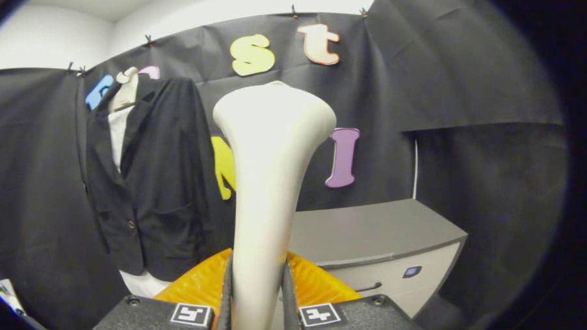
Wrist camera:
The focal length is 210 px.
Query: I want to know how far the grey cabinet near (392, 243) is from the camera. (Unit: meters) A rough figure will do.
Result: It's roughly 0.37 meters from the lens.
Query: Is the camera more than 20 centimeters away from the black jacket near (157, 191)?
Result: yep
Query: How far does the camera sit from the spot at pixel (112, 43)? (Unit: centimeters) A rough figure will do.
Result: It's 106 centimeters away.
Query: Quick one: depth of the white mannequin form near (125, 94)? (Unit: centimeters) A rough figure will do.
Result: Looks like 43 centimeters.
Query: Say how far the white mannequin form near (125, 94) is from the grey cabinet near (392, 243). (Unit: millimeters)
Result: The distance is about 821 millimeters.
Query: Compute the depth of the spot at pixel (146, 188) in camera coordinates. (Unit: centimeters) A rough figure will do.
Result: Roughly 42 centimeters.
